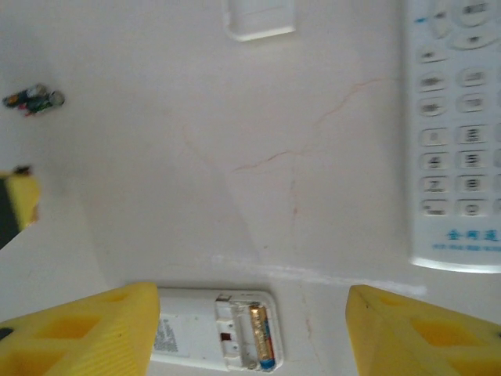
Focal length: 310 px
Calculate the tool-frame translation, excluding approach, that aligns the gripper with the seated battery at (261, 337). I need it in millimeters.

To line the gripper up with the seated battery at (261, 337) in its own frame, it should move 6 millimeters right and 97 millimeters down.

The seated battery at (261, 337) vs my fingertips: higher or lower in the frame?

The seated battery at (261, 337) is lower in the frame.

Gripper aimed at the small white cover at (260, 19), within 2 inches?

no

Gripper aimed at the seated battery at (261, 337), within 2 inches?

no

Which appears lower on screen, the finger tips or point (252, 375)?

Point (252, 375) is lower in the photo.

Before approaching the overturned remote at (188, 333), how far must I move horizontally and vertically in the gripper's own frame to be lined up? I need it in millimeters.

The in-plane displacement from the gripper axis to the overturned remote at (188, 333) amounts to 43 millimeters left and 107 millimeters down.

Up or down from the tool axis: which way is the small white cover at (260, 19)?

To aim directly at the small white cover at (260, 19), the end effector must shift, in its own frame, up.

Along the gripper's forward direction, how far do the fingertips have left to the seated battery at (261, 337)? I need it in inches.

I'd say 2.4 inches.

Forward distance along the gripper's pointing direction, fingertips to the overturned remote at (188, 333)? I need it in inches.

Still 2.8 inches.

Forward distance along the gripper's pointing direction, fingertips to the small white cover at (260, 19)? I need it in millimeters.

Something like 126 millimeters.

